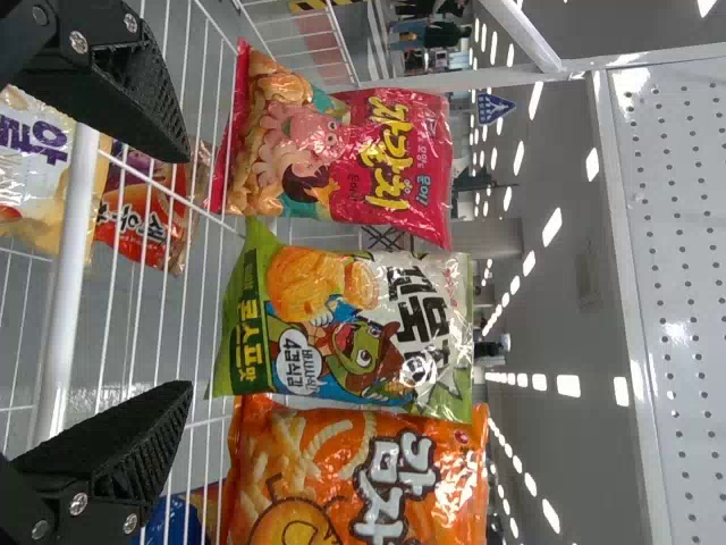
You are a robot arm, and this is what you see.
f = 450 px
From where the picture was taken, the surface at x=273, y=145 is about 387 millimetres away.
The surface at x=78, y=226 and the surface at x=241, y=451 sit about 221 millimetres from each other.
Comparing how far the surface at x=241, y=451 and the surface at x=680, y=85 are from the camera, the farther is the surface at x=680, y=85.
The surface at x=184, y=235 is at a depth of 518 millimetres.
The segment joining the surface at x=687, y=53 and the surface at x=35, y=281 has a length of 716 millimetres.
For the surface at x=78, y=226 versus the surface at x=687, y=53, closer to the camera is the surface at x=78, y=226.
